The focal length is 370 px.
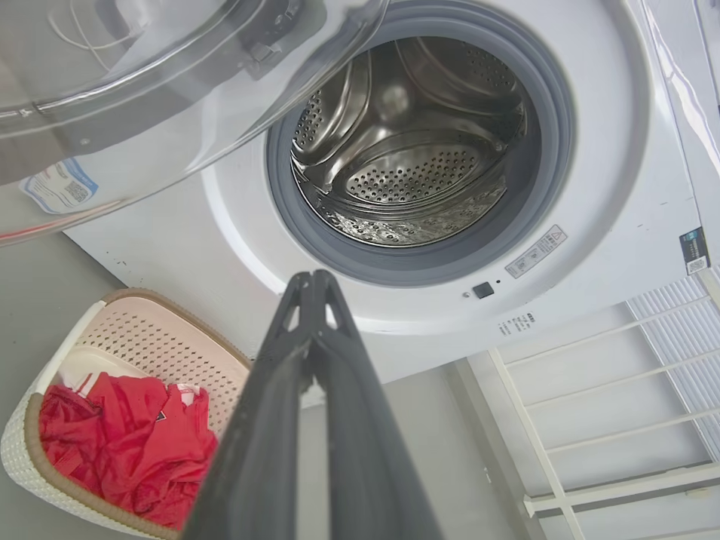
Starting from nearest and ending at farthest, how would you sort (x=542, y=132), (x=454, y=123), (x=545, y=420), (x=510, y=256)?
1. (x=542, y=132)
2. (x=510, y=256)
3. (x=454, y=123)
4. (x=545, y=420)

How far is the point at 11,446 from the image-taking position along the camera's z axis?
11.90 inches

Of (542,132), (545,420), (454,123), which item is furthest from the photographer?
(545,420)

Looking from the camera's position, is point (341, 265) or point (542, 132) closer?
point (542, 132)

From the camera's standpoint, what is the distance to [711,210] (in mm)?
440

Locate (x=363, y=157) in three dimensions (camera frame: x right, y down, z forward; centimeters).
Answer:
(0.6, -25.3, 82.6)

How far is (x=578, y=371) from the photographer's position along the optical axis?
160.5cm

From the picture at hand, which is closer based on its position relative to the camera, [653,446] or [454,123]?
[454,123]

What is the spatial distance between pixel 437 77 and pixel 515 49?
381 mm

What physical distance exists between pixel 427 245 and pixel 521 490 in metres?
1.54

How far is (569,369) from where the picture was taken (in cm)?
163.1

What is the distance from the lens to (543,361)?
171.7 centimetres

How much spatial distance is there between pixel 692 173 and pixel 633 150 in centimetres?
7.2

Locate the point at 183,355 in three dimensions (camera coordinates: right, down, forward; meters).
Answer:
(-0.266, 0.129, 0.532)

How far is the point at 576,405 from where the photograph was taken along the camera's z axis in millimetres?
1551

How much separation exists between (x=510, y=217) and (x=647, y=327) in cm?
138.7

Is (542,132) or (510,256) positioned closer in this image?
(542,132)

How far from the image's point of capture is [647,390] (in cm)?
142.6

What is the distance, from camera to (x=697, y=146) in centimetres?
40.2

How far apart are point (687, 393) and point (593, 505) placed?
526mm

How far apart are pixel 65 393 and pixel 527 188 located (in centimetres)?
60.4

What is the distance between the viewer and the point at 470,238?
52.1 centimetres

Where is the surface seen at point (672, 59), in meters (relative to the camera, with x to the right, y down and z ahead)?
(0.294, -0.198, 0.357)
